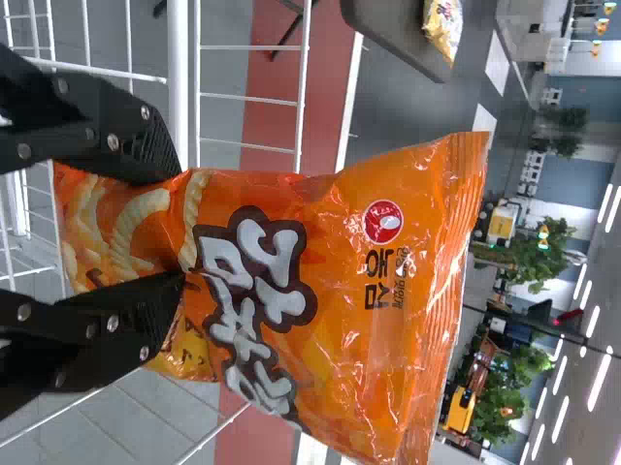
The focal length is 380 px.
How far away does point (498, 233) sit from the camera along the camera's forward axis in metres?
7.18

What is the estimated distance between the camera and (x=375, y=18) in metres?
0.79

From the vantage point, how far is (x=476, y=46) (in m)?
4.58

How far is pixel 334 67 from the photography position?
214.0 centimetres
